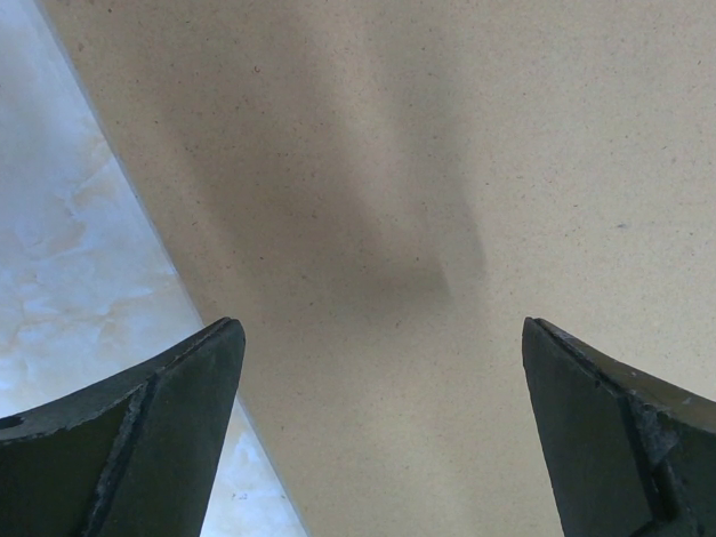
The board at (574, 129) vs point (273, 442): is the first one nearer the camera? Answer in JSON. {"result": true}
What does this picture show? It shows two dark gripper fingers over a bare brown surface, with a pale marbled surface on the left.
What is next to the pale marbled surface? A flat, speckled brown surface is next to it.
What's the 3D distance point (565, 282) to the board at (574, 129), in inches? Answer in JSON. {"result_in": 2.2}
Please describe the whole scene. A plain, speckled brown surface that looks like a sheet of board fills most of the view, with soft shadows across it. Along the left is a pale, glossy, marbled surface. Two dark gripper fingers reach in from the lower corners, with nothing between them but the brown surface.
Need to know the nearer one: point (166, 217) or point (386, 375). Answer in JSON. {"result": "point (166, 217)"}
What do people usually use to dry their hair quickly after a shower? A hair dryer.
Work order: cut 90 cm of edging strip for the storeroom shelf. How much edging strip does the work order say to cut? It says to cut 90 cm of edging strip.
